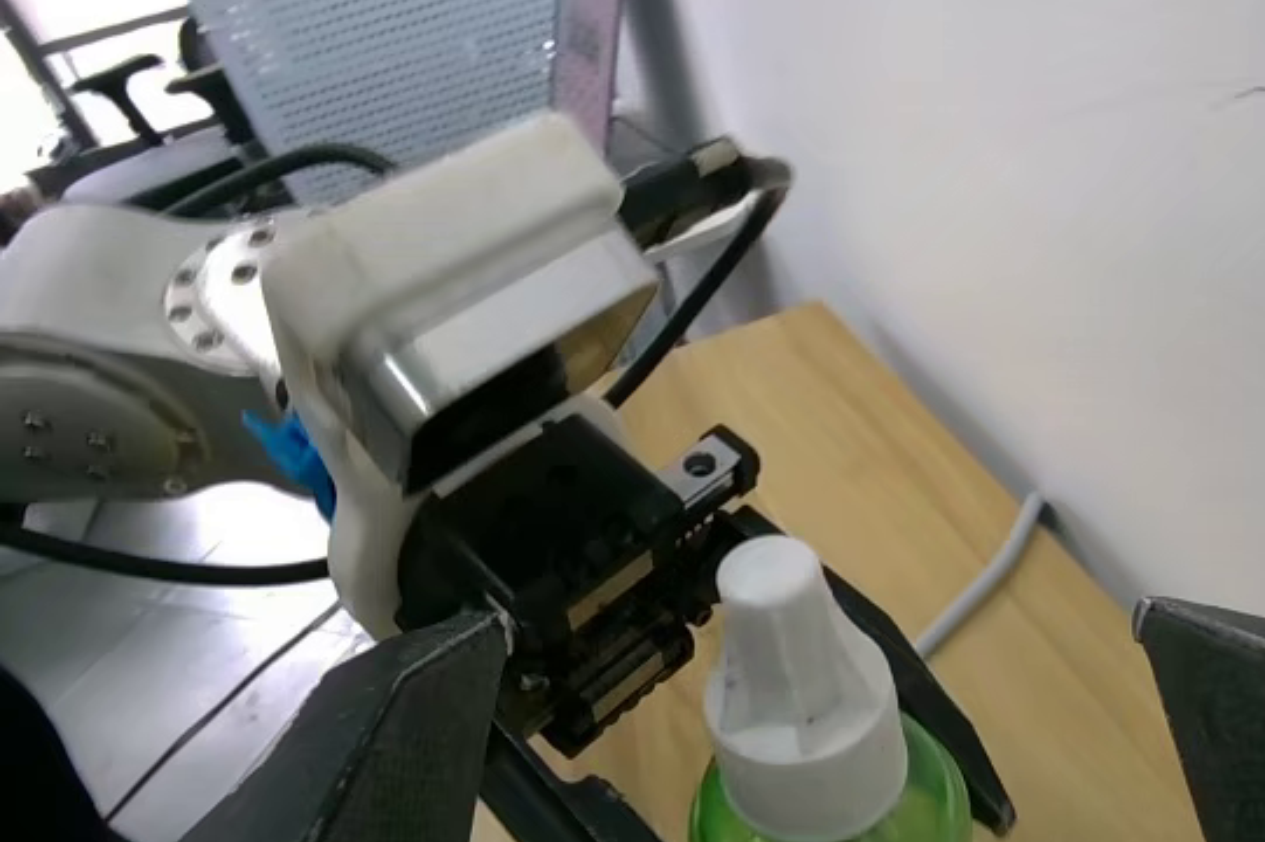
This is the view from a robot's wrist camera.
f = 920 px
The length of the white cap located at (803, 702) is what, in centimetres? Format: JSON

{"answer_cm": 4.6}

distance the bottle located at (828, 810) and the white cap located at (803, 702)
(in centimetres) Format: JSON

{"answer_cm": 1.7}

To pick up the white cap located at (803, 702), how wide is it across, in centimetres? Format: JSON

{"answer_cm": 2.7}

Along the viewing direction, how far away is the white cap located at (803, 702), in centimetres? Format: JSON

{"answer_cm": 12.8}

